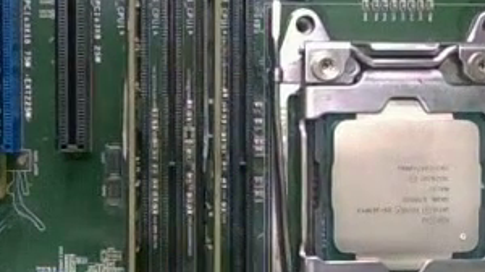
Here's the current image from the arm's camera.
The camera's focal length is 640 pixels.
Query: Which horizontal direction should the processor socket at 403,180 be moved so that it is in the centre of the image, not off to one side?
[A] left
[B] right
Result: [A] left
Query: In the robot's view, is the processor socket at 403,180 narrower than 0.07m?
[A] Yes
[B] No
Result: [A] Yes
